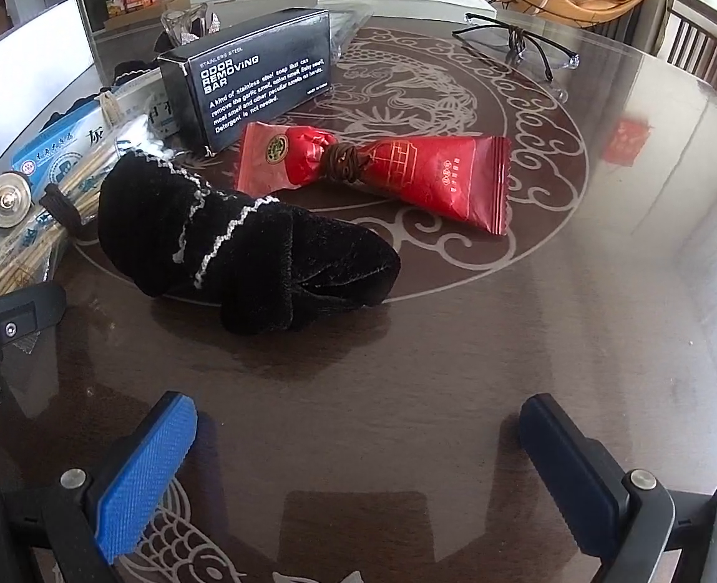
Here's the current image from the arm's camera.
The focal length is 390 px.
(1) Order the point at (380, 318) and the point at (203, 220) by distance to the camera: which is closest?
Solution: point at (203, 220)
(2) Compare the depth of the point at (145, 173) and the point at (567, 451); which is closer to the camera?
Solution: point at (567, 451)
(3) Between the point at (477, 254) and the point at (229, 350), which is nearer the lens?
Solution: point at (229, 350)
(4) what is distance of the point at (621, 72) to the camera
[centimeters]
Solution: 31.8
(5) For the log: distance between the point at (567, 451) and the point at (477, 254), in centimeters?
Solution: 9.1
